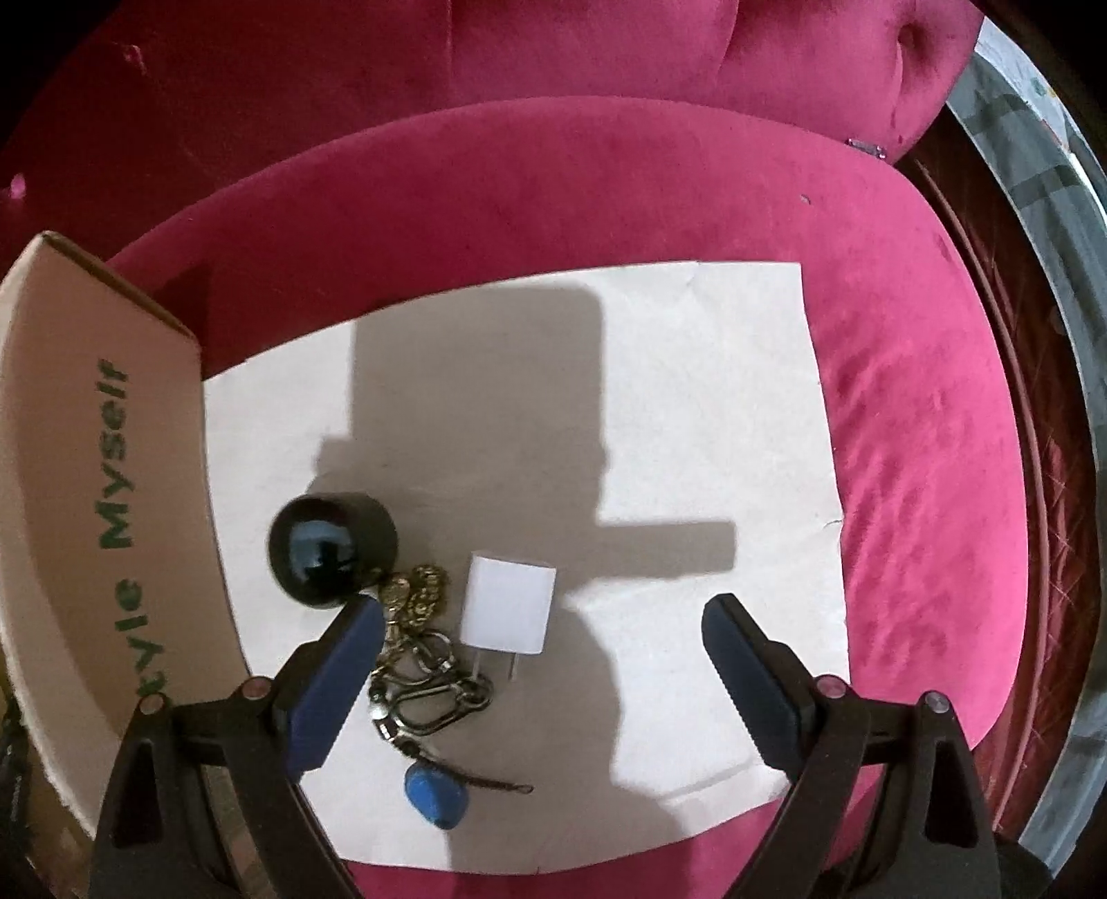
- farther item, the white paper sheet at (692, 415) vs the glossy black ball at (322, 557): white paper sheet
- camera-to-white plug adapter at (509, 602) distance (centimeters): 12.7
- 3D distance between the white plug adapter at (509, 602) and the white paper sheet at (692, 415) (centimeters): 9.6
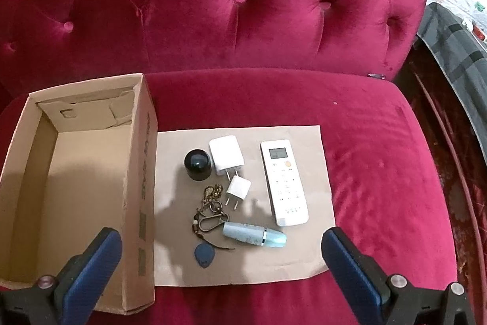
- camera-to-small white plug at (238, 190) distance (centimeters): 33.4
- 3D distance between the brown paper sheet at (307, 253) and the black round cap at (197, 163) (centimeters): 20.1
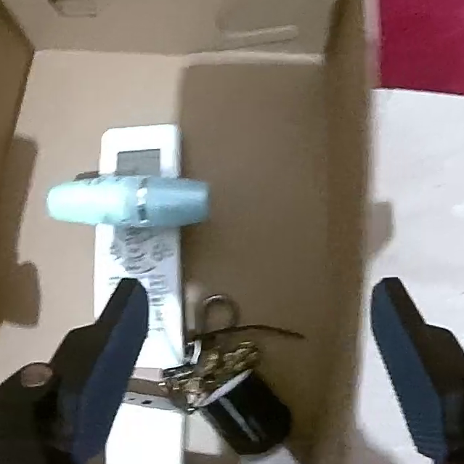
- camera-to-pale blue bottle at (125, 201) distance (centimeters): 20.8
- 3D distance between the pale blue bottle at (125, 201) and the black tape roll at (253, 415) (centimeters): 12.1
